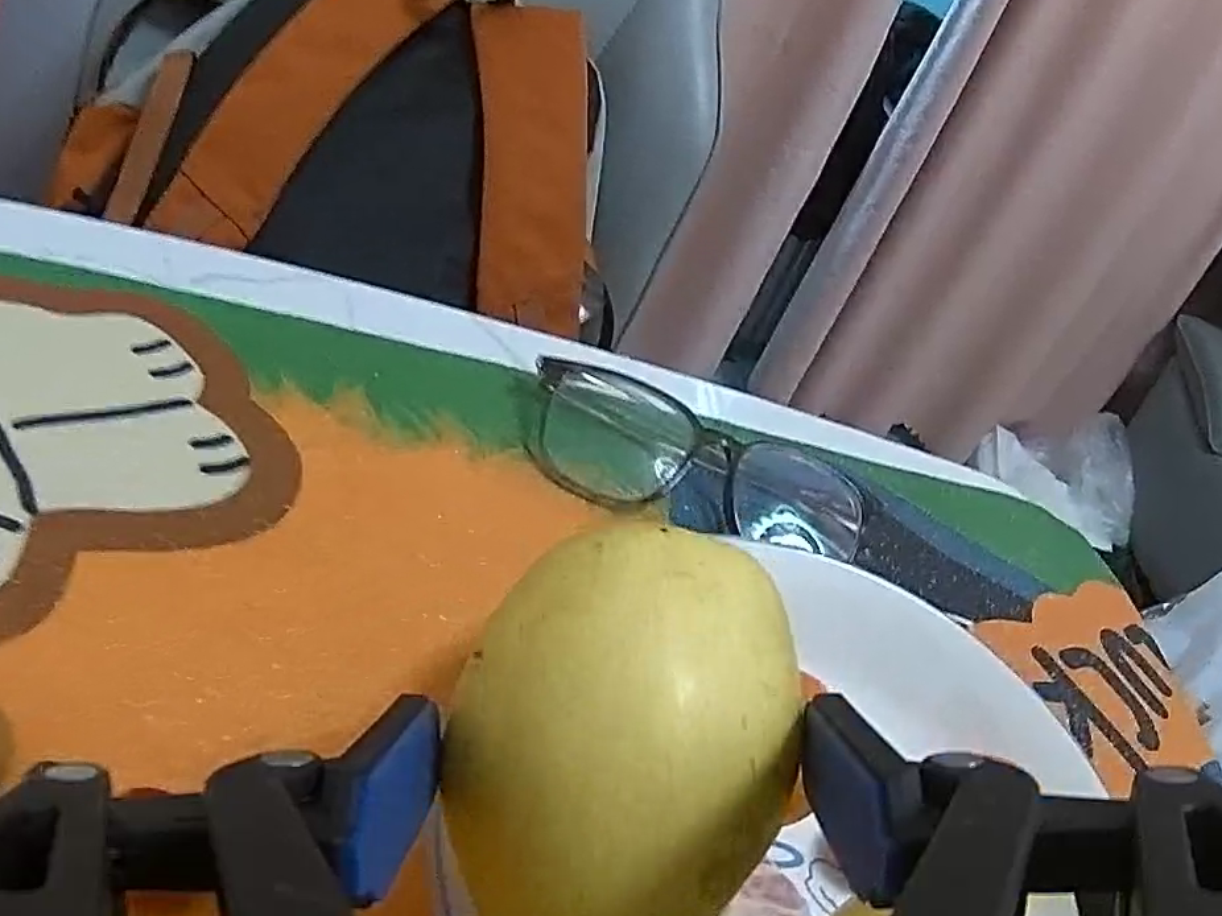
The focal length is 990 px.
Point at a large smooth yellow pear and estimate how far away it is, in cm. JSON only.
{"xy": [622, 741], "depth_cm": 12.1}
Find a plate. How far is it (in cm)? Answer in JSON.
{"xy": [923, 681], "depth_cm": 28.9}
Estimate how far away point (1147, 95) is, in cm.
141.8
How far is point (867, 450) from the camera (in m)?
0.44
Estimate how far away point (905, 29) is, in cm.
148.7
